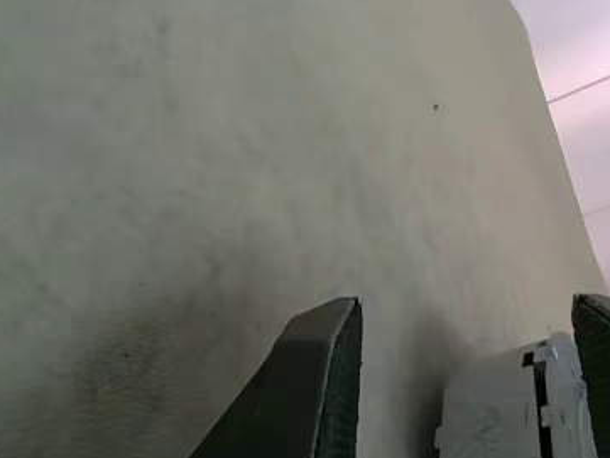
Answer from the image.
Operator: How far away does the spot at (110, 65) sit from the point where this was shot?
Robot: about 11.4 centimeters
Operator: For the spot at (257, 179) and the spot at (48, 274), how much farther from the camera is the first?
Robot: about 5.1 centimeters
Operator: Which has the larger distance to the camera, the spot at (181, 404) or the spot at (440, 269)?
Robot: the spot at (440, 269)
